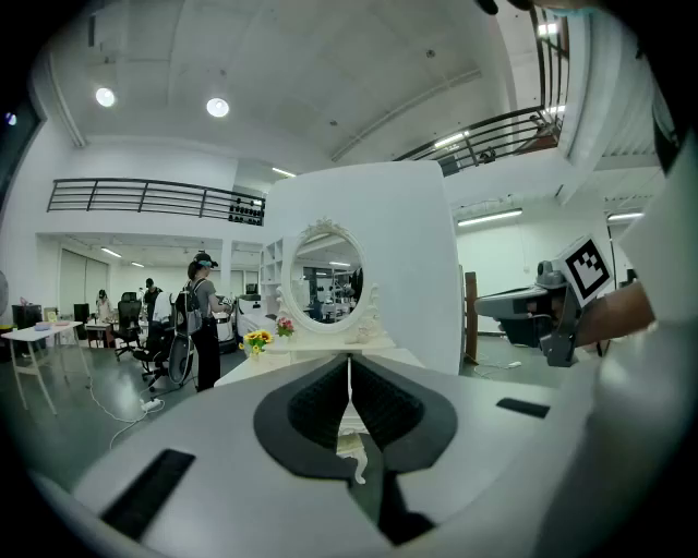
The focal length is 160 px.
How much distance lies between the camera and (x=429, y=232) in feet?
3.365

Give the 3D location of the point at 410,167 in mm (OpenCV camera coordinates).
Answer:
(495, -876, 1127)

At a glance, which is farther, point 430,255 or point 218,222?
point 218,222

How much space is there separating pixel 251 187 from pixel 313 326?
5.072 metres

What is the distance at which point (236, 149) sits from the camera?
3196 mm

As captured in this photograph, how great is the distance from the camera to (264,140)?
3.405 metres

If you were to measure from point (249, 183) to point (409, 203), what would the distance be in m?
4.984

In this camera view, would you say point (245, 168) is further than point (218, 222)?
Yes

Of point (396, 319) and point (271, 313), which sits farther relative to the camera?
point (271, 313)

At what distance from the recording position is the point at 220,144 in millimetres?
2845

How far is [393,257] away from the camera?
46.33 inches

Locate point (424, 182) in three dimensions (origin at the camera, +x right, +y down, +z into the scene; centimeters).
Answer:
(56.1, -69.6, 105.3)

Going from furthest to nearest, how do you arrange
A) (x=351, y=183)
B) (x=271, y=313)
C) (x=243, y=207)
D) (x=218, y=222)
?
1. (x=243, y=207)
2. (x=218, y=222)
3. (x=271, y=313)
4. (x=351, y=183)

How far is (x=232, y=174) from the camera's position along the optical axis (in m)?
3.398

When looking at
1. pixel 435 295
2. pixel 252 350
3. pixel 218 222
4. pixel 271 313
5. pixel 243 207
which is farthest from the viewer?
pixel 243 207

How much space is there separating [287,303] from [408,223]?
3.230 feet

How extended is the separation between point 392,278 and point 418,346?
502mm

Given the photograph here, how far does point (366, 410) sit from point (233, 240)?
431.0 cm

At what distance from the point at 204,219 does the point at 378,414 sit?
4463 mm

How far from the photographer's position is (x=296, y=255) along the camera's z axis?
3.324ft

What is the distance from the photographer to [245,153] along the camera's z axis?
3400 mm

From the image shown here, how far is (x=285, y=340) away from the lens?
0.865 meters

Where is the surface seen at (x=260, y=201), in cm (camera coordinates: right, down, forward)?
(-247.2, -212.8, 405.3)
